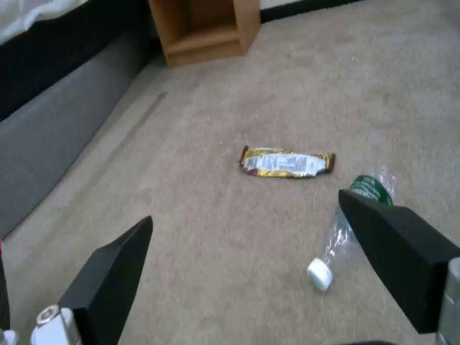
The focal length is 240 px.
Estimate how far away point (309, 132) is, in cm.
54.9
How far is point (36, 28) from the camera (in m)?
0.658
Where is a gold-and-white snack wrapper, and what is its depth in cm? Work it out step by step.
Pixel: (286, 162)
Opposite edges: (239, 160), (333, 167)
Span in pixels = sqrt((333 - 239)^2 + (167 - 160)^2) = 94 px
Actual span ≈ 19.8 cm
Depth = focal length * actual span / span in pixels = 240 * 19.8 / 94 = 50.6 cm
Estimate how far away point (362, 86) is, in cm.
61.0
